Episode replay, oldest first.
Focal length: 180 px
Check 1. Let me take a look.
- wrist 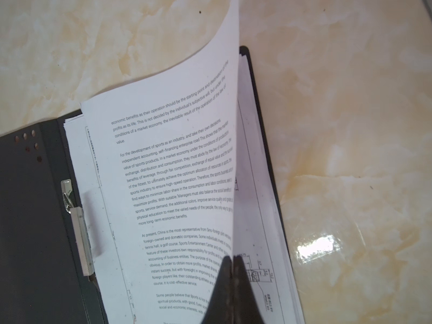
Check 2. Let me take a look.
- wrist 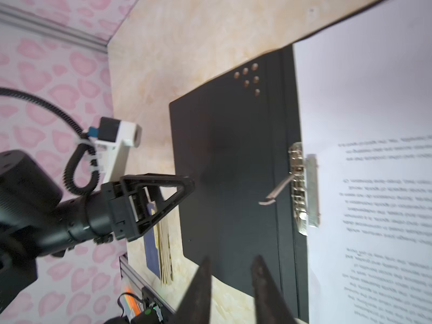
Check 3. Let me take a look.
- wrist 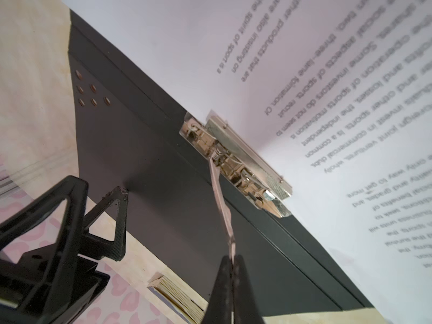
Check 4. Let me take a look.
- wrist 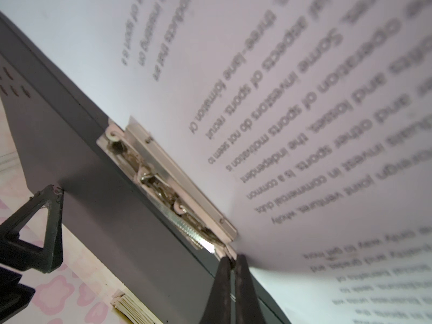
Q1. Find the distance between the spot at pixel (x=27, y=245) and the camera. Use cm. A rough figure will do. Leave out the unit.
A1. 21

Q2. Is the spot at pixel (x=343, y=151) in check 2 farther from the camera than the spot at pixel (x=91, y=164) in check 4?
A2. Yes

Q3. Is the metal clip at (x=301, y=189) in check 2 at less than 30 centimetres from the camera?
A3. Yes

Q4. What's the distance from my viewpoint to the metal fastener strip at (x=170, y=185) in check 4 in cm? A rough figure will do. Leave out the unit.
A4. 9

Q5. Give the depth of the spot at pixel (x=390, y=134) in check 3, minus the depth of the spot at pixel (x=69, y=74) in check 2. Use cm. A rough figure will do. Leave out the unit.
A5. -56

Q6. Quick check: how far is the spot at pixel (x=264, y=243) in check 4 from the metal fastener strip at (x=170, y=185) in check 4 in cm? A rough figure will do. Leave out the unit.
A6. 5

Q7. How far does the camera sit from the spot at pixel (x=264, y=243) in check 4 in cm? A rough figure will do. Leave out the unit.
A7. 8

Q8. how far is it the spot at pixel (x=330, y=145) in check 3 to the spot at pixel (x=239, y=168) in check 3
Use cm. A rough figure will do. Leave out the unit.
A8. 6

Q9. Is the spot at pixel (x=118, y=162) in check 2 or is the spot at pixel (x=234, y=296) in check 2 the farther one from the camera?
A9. spot at pixel (x=234, y=296) in check 2

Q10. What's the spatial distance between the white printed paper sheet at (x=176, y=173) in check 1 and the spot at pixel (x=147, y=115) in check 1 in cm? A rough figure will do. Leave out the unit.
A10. 6

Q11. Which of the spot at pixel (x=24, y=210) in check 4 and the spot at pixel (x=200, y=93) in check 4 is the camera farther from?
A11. spot at pixel (x=24, y=210) in check 4

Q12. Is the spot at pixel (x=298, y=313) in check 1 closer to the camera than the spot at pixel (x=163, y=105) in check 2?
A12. Yes

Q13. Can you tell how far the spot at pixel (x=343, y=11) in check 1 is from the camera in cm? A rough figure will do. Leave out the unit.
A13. 13

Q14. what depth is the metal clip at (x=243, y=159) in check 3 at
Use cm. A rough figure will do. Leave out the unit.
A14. 12

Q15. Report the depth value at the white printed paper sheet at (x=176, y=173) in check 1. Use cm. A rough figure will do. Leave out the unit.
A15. 19

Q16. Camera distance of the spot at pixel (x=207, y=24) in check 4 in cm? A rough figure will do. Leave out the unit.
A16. 5

